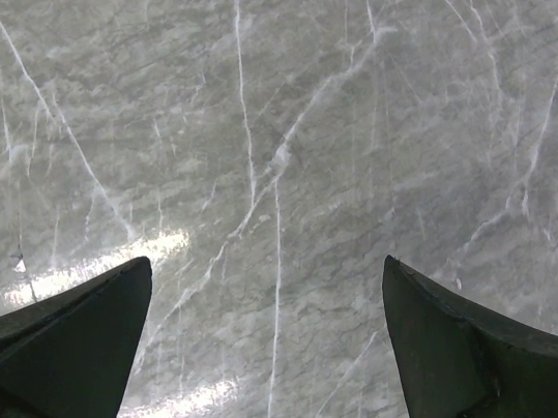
<question>From where this photo was taken, how far away is the spot at pixel (3,276)?
A: 63.1 cm B: 32.7 cm C: 16.9 cm D: 122.0 cm</question>
<answer>B</answer>
<question>Tell me how far into the scene the spot at pixel (354,326) sits, measured from the camera.
A: 33.9 cm B: 22.6 cm C: 15.1 cm D: 10.0 cm</question>
<answer>A</answer>
<question>Which one is farther, camera-wise: the spot at pixel (34,228) or the spot at pixel (21,397)?
A: the spot at pixel (34,228) B: the spot at pixel (21,397)</question>
<answer>A</answer>
